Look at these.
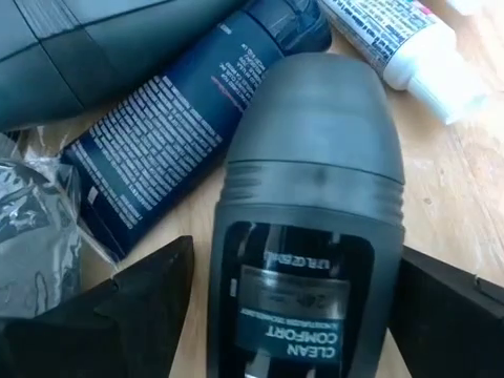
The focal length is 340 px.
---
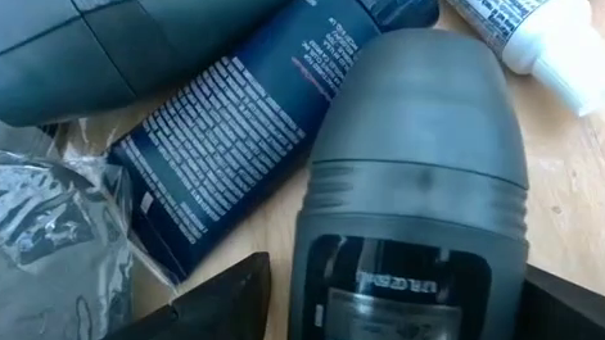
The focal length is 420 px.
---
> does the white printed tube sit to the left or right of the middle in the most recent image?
right
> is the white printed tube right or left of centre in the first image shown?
right
